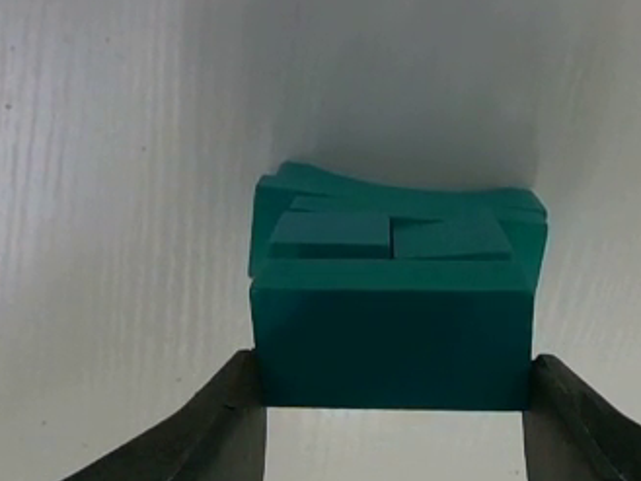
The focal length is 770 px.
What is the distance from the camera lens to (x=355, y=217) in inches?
6.86

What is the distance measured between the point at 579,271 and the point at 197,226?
0.387ft

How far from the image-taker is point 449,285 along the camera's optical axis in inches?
5.33

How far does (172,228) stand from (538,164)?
0.365 feet

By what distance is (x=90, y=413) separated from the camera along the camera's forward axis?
10.20 inches

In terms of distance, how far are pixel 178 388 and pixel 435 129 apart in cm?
11.7

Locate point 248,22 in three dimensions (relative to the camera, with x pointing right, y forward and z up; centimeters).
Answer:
(-1.9, 21.7, 6.0)

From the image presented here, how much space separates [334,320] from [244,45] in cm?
10.9

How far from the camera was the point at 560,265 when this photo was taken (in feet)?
0.76

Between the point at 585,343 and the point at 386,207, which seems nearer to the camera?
the point at 386,207

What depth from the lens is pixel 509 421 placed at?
24.9 cm

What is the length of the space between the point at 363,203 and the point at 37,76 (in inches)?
4.07

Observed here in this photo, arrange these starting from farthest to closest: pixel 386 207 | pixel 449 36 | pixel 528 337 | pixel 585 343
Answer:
1. pixel 585 343
2. pixel 449 36
3. pixel 386 207
4. pixel 528 337

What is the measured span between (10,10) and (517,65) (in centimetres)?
14.1

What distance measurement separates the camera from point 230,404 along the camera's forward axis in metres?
0.12

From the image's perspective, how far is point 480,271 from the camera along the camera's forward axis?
5.53 inches

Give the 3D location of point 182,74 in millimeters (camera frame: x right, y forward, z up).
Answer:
(-38, 223, 47)

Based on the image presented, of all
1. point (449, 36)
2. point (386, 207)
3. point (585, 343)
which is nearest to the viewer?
point (386, 207)

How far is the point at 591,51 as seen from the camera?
21.1 centimetres

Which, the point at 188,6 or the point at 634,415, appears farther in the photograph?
the point at 634,415

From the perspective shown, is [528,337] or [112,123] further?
[112,123]

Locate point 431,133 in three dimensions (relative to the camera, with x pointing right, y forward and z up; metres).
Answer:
(0.033, 0.222, 0.031)

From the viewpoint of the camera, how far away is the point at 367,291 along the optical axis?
0.14m
